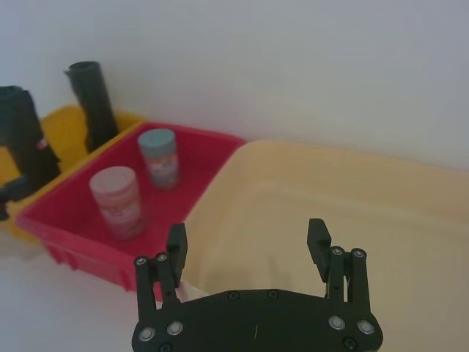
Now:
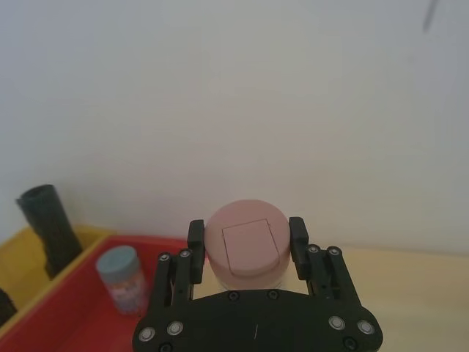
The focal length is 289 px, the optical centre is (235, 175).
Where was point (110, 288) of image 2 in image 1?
[149, 162]
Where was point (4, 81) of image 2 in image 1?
out of view
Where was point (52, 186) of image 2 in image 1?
[98, 64]
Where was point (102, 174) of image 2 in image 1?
[145, 59]
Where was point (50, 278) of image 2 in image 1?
[89, 152]
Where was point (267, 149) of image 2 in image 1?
[316, 46]
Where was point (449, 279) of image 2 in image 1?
[456, 191]
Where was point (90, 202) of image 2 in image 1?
[129, 87]
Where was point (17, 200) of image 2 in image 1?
[65, 72]
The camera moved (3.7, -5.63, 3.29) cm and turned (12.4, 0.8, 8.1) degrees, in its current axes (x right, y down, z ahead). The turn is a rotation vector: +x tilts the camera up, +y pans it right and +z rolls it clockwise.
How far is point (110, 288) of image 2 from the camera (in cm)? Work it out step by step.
Match in image 1: (149, 162)
Lens distortion: small
Without the rotation = (149, 162) rotated by (-12.4, -0.8, -8.1) degrees = (146, 238)
Shift in y = 238 - 288 = -50 px
Pixels from centre = 238 - 175 = 63 px
Depth = (focal length * move down - pixels from centre * move ahead) / shift = (289 * (-5.63) - 63 * 3.29) / (-50) = (-1627.07 - 207.27) / (-50) = -1834.34 / (-50) = 36.7 cm
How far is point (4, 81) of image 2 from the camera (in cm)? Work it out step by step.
Match in image 1: out of view, so can't triangulate
Estimated depth: about 40.4 cm
